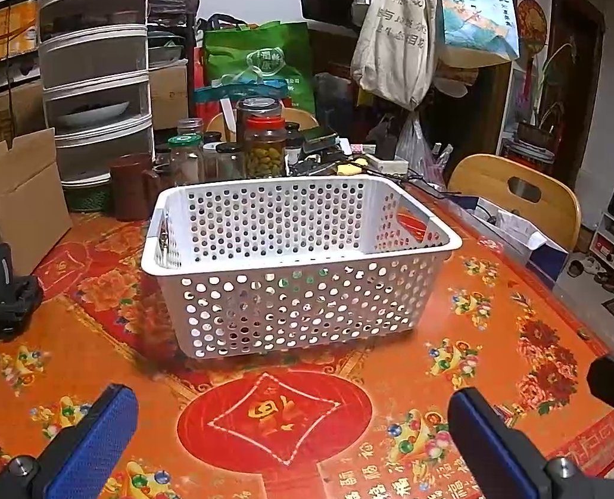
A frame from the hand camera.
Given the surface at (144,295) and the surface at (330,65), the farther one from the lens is the surface at (330,65).
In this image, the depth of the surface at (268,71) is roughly 114.8 cm.
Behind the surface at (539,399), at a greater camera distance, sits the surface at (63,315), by 7.5 cm.
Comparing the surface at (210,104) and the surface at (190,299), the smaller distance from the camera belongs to the surface at (190,299).
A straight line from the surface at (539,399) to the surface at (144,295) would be 49.8 cm long.
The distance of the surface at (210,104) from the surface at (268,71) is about 22.5 cm.
